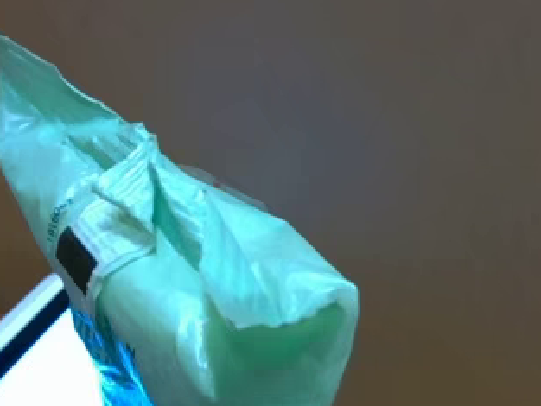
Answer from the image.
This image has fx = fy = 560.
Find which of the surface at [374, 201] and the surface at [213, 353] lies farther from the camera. the surface at [374, 201]
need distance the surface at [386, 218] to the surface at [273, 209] about 4.8 centimetres
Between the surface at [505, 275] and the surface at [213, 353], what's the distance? about 20.5 centimetres
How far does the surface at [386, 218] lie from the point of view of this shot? about 23.8 centimetres
